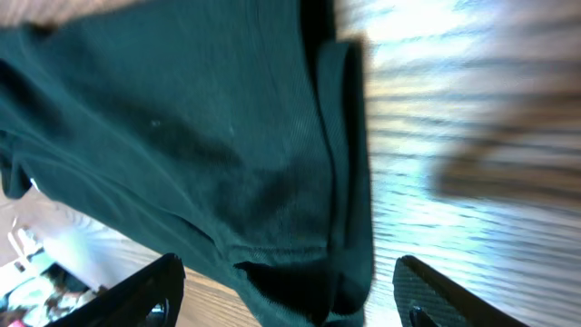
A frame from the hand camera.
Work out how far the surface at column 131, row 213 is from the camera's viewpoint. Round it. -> 25 centimetres
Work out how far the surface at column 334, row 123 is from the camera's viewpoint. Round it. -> 10 centimetres
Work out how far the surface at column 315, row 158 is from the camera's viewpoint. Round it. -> 11 centimetres
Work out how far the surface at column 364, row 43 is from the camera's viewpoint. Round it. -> 10 centimetres
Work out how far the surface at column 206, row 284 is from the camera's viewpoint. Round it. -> 27 centimetres
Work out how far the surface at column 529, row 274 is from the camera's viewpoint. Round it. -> 10 centimetres
